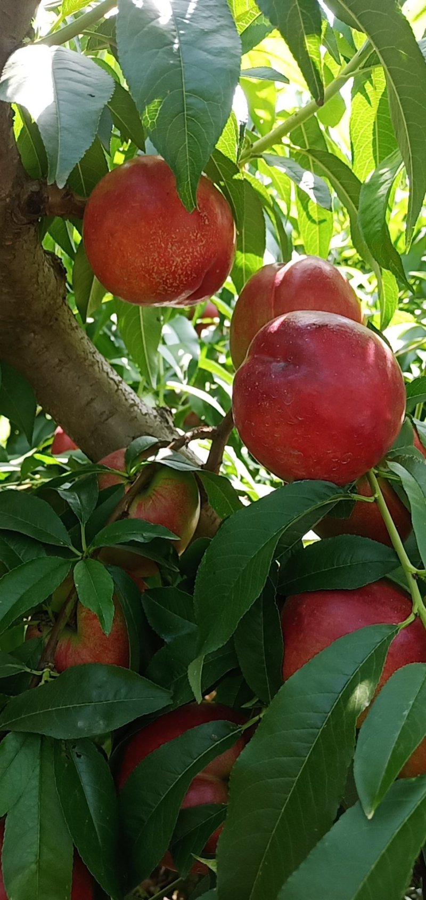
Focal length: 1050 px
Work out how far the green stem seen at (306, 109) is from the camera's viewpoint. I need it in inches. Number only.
24.0
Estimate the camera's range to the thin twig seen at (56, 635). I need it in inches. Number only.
19.6
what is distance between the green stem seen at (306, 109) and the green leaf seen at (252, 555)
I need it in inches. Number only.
11.7
